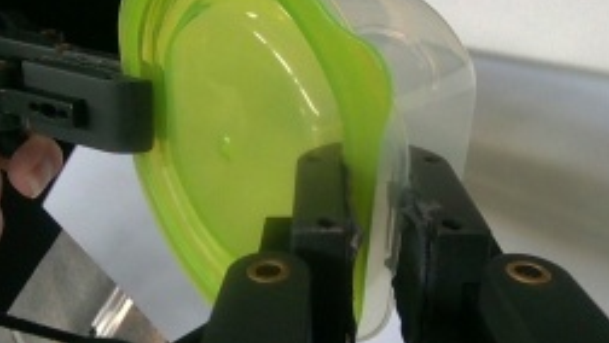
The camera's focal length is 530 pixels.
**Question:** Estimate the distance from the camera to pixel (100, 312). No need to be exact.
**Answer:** 1490 millimetres

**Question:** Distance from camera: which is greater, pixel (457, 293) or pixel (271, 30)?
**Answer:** pixel (271, 30)

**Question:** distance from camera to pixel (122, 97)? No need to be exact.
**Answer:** 158 millimetres

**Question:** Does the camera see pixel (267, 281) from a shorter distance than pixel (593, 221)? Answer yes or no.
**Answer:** yes

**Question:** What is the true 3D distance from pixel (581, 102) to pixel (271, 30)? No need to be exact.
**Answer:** 202 millimetres

